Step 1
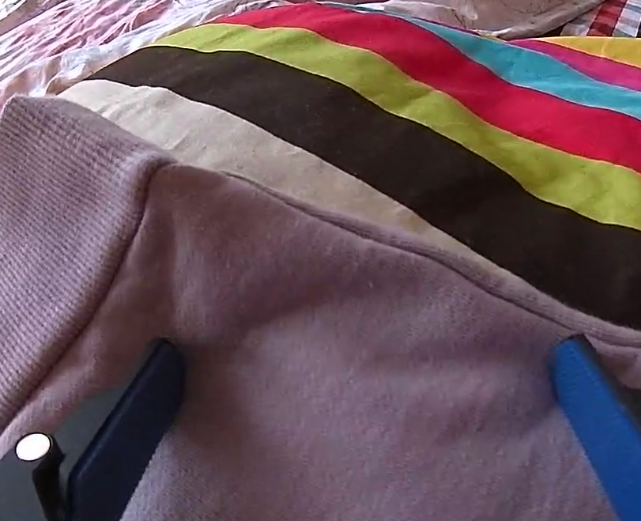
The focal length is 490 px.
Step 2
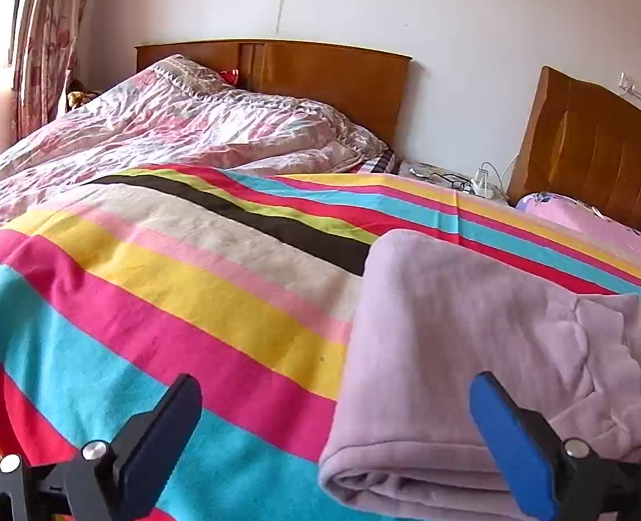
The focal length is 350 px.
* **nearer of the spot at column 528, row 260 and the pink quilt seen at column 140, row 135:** the spot at column 528, row 260
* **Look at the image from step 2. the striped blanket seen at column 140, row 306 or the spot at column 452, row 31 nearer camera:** the striped blanket seen at column 140, row 306
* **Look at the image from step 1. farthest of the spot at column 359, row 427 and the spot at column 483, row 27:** the spot at column 483, row 27
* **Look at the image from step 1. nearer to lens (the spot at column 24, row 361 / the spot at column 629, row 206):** the spot at column 24, row 361
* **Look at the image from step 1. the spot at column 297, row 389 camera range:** 0.11 m
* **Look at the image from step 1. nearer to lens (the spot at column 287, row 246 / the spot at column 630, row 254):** the spot at column 287, row 246
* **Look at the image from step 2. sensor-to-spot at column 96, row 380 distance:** 0.17 m
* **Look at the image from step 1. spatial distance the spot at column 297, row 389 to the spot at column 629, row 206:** 0.14 m
